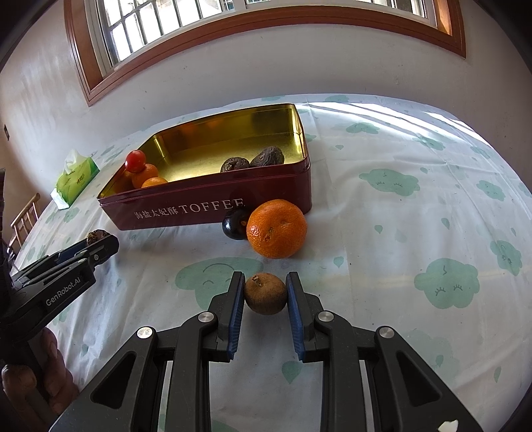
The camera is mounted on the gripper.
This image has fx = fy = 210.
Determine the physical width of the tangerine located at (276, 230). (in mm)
40
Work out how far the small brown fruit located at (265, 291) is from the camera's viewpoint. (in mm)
100
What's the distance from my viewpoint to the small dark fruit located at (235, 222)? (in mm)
155
